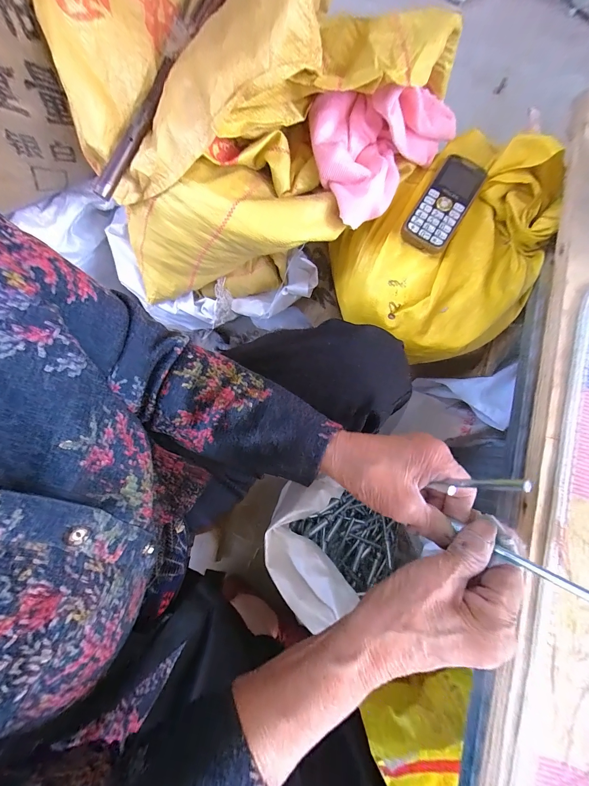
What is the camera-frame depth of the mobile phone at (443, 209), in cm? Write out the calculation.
Edges: (470, 161), (417, 248)
Physical size parallel to the image plane ≈ 12.8 cm
Size in the image = √((470 - 417)² + (248 - 161)²) = 102 px
Focal length ≈ 300 px
Distance = focal length · physical size / size in the image = 300 · 12.8 / 102 = 37.6 cm
